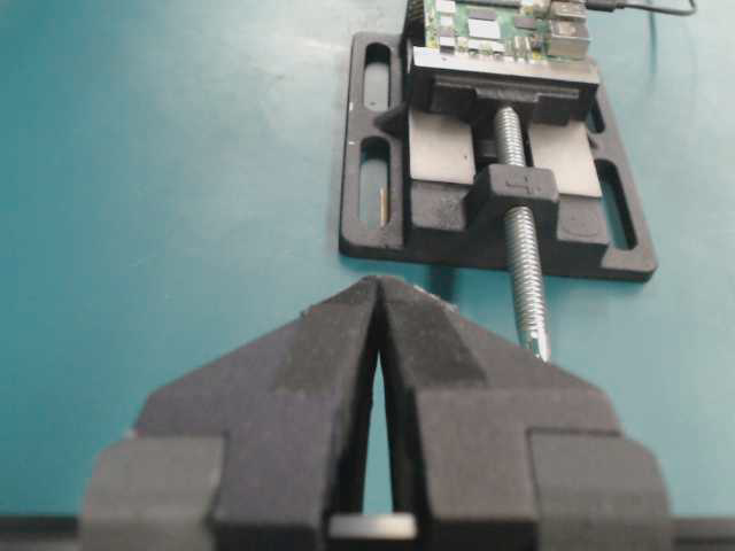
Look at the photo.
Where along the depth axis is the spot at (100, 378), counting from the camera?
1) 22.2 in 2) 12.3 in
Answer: 2) 12.3 in
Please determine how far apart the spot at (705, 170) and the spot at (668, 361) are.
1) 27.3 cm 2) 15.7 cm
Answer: 2) 15.7 cm
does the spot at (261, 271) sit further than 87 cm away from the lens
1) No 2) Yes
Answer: 1) No
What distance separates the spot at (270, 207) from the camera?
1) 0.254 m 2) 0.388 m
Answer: 2) 0.388 m
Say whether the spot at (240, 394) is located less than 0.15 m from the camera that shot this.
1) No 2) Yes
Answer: 2) Yes
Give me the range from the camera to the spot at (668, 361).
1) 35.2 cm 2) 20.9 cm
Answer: 1) 35.2 cm
